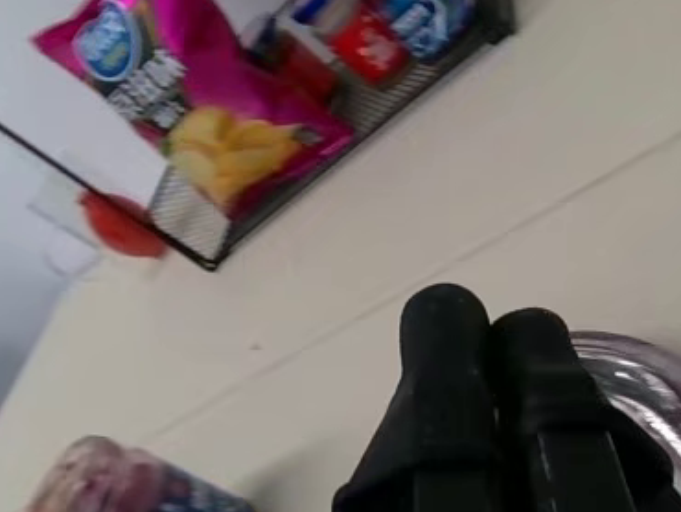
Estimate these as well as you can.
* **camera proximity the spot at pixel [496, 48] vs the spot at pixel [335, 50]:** The spot at pixel [496, 48].
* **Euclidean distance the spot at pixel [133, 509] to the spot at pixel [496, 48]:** 30.5 cm.
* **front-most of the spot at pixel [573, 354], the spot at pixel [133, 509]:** The spot at pixel [573, 354].
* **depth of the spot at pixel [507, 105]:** 36.4 cm.
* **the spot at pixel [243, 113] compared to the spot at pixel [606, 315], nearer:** The spot at pixel [606, 315].
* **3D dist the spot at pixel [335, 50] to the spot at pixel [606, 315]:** 32.1 cm.
